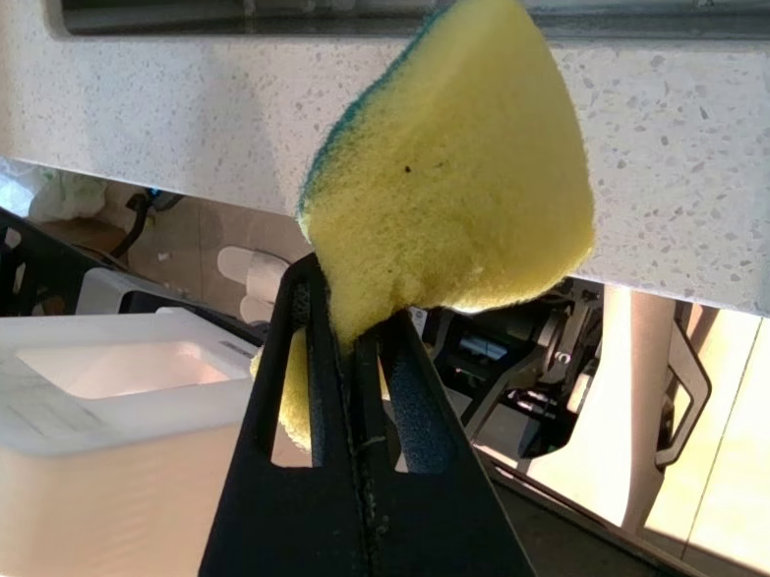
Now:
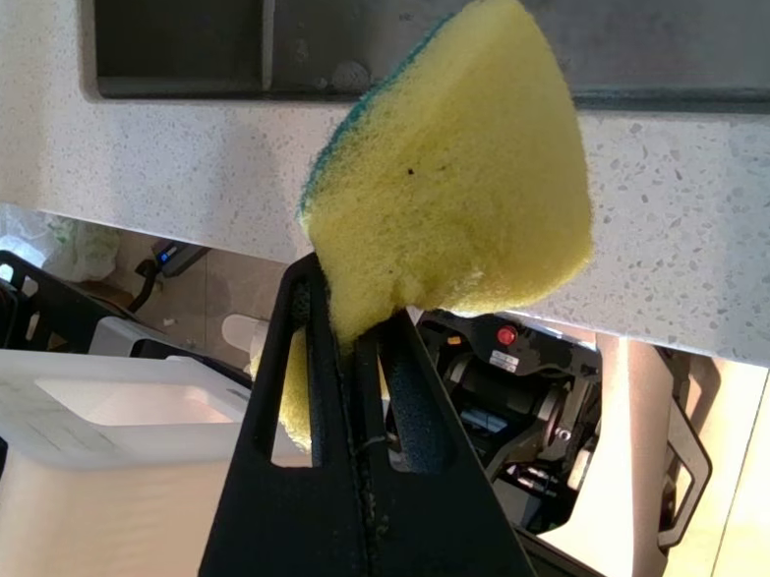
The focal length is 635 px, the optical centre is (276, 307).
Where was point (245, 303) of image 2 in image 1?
[239, 234]
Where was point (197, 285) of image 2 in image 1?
[190, 218]
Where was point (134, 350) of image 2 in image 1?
[123, 304]
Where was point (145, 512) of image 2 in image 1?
[137, 489]
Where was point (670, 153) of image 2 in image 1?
[695, 89]
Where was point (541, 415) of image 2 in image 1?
[541, 341]
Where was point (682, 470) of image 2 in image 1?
[681, 390]
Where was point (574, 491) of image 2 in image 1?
[574, 414]
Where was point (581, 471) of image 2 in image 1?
[581, 394]
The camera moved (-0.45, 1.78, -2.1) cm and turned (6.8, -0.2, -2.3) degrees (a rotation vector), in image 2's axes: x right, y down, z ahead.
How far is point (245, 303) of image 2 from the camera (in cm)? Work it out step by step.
Match in image 1: (239, 234)
Lens distortion: small
Corrected for the turn = (239, 234) rotated by (-6.8, 0.2, 2.3) degrees = (243, 308)
Disparity in y = 308 − 303 = 5 px, too small to triangulate
Depth ≈ 179.1 cm
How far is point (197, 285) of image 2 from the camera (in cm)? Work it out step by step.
Match in image 1: (190, 218)
Lens distortion: small
Corrected for the turn = (190, 218) rotated by (-6.8, 0.2, 2.3) degrees = (195, 291)
Disparity in y = 291 − 285 = 6 px, too small to triangulate
Depth ≈ 189.5 cm
